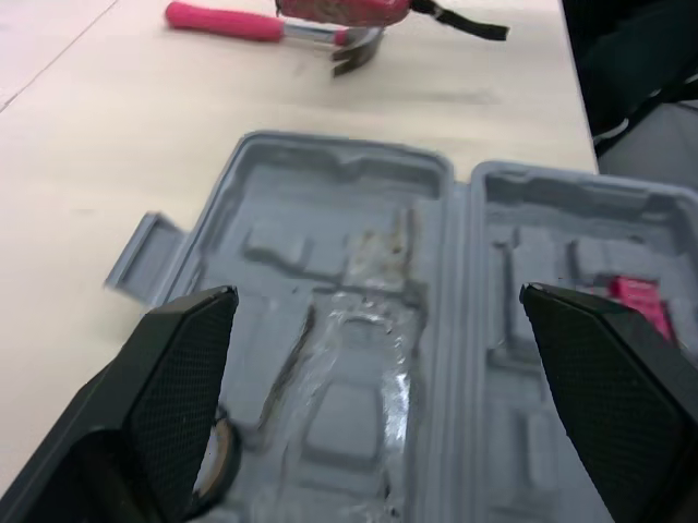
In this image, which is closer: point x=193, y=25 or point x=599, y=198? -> Point x=599, y=198
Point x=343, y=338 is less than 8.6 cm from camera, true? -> No
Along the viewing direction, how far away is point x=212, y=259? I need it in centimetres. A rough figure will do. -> Approximately 20 cm
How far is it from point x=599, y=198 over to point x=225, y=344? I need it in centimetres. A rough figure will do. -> Approximately 20 cm
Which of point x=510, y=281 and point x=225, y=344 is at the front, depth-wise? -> Point x=225, y=344
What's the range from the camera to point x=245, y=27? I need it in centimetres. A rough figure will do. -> Approximately 34 cm
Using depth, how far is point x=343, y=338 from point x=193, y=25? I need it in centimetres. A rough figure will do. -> Approximately 31 cm
